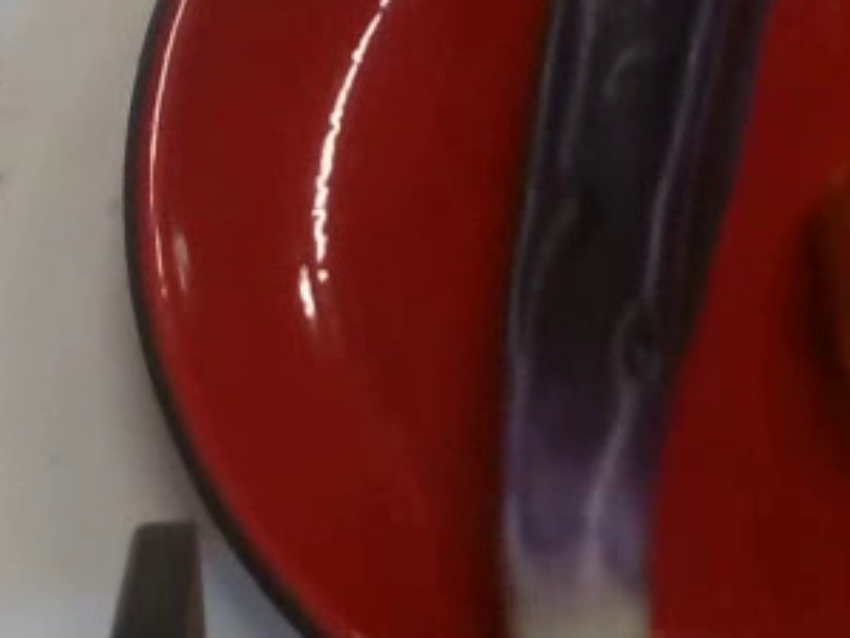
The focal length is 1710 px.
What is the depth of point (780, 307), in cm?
32.5
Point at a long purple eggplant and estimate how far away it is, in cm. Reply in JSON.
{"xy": [638, 182], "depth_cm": 30.3}
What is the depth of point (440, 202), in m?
0.345
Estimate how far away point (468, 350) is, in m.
0.336
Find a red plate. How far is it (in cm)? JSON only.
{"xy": [313, 154], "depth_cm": 35.1}
